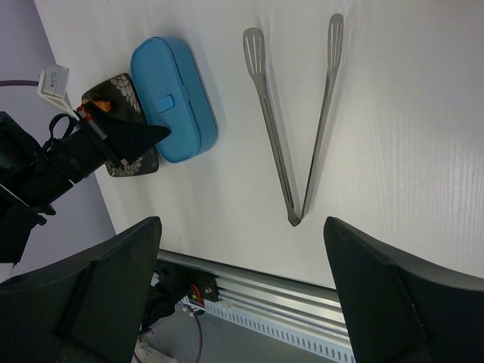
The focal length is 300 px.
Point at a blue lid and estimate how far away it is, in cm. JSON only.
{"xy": [162, 91], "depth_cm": 45.4}
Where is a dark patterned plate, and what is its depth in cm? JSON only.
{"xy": [115, 94], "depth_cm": 58.4}
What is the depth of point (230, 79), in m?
0.434
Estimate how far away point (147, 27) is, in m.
0.492
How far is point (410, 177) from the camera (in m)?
0.339
